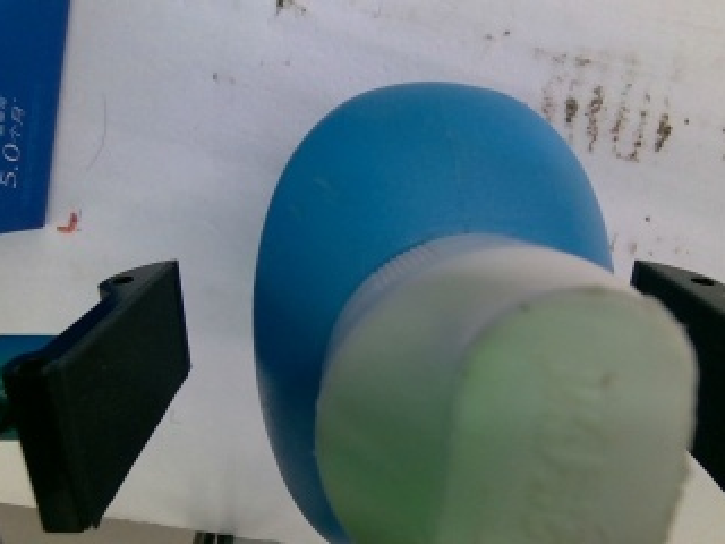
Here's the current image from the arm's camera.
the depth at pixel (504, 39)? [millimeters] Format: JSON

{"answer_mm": 216}

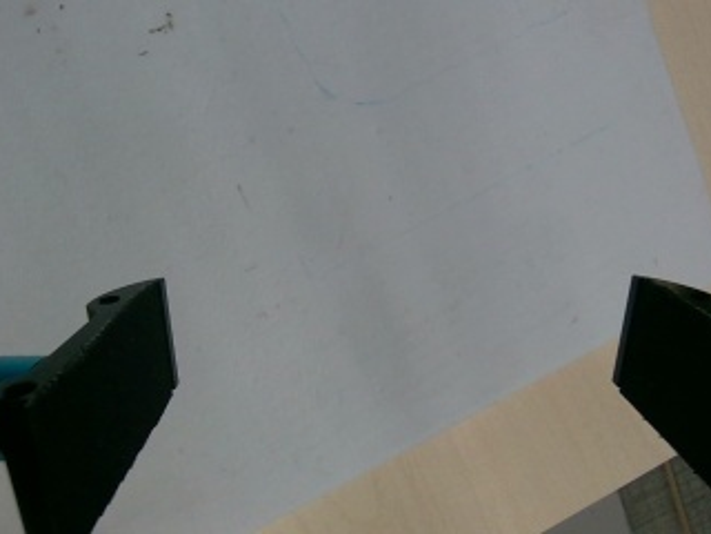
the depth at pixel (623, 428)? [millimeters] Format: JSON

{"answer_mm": 345}

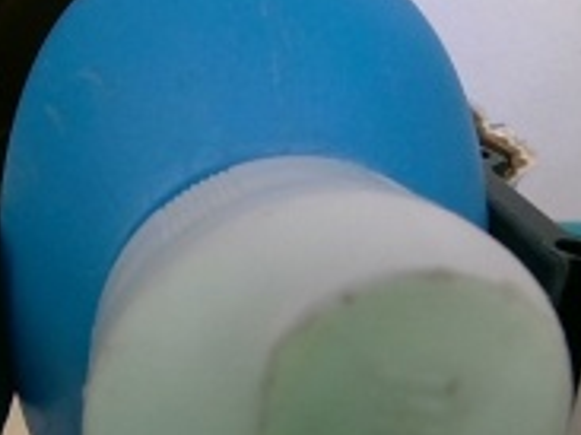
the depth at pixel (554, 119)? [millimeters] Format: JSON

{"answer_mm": 350}

